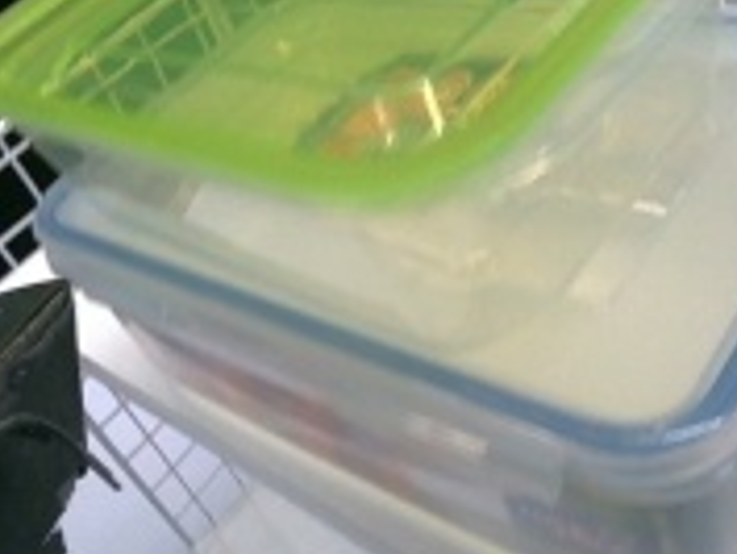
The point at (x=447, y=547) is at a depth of 20.4 cm.
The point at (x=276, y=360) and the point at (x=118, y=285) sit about 5.6 cm from each other.
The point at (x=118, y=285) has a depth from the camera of 22.0 cm.
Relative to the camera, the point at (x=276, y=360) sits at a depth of 18.5 cm.
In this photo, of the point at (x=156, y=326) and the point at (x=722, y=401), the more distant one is the point at (x=156, y=326).
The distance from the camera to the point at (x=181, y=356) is 24.5 cm.
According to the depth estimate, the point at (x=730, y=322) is 14.3 cm from the camera.
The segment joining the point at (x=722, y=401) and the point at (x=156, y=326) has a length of 13.7 cm.
